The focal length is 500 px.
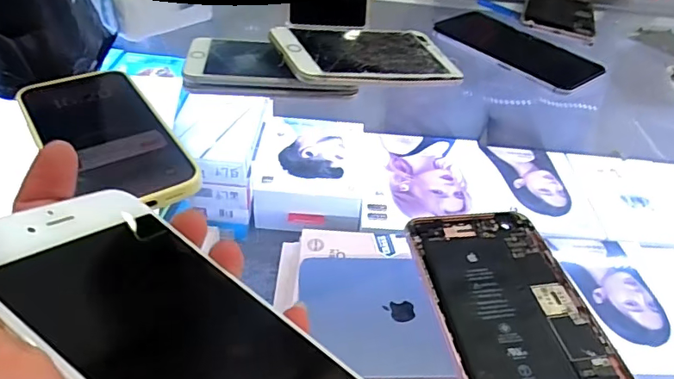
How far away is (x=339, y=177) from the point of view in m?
0.646

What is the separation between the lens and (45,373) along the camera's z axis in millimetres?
111

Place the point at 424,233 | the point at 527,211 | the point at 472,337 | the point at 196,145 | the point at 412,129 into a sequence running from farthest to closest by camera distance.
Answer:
the point at 412,129 → the point at 527,211 → the point at 196,145 → the point at 424,233 → the point at 472,337

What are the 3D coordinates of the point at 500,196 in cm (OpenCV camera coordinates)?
(21.6, 1.0, 65.9)

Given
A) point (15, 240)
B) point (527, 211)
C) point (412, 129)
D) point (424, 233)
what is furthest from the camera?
point (412, 129)

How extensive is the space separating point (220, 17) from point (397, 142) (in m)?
0.302

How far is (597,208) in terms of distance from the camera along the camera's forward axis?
2.152 ft

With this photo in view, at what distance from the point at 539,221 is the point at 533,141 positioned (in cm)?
17.1

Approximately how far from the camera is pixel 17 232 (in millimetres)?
144

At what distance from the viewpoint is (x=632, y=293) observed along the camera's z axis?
0.554 m

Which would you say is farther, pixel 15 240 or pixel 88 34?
pixel 88 34

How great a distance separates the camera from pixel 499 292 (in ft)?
0.814

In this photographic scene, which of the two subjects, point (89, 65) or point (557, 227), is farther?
point (557, 227)

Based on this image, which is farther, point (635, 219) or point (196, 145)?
point (635, 219)

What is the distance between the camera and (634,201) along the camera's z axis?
0.675 m

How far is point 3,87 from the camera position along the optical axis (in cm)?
35.0

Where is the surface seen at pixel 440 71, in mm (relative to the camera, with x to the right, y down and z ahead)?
(86, -99, 414)

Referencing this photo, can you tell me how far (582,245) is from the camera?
0.614m

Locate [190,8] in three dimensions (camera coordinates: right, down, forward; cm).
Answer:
(-13.7, -16.9, 46.5)

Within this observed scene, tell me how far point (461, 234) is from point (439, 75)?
0.173 metres

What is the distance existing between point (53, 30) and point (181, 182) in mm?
162

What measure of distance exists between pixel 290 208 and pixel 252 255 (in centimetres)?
7.6

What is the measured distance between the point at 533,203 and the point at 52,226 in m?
0.612
